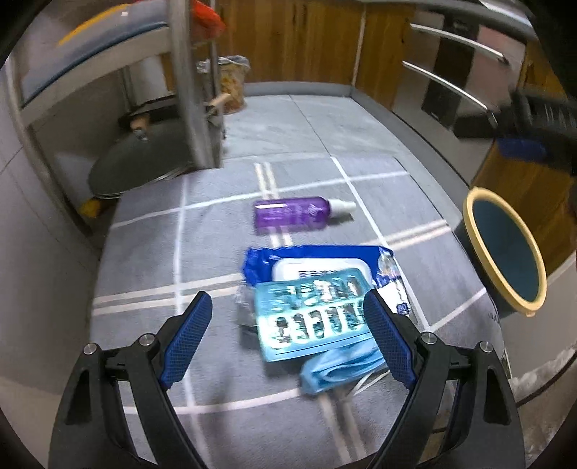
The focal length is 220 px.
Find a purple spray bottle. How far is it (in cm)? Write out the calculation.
Pixel: (292, 214)
Opposite edges: (304, 197), (306, 231)
Apparent span = √((306 - 304)² + (231 - 197)²) = 34 px
Physical span ≈ 4.1 cm
Depth = focal length · physical span / apparent span = 220 · 4.1 / 34 = 26.5 cm
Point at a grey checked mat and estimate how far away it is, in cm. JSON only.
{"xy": [152, 260], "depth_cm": 22.9}
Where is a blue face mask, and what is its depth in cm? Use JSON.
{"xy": [339, 368], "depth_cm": 13.6}
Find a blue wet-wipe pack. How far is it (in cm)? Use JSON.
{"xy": [325, 262], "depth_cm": 20.7}
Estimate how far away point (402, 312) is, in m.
0.183
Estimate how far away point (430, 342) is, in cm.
6.4
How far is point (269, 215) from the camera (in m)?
0.249
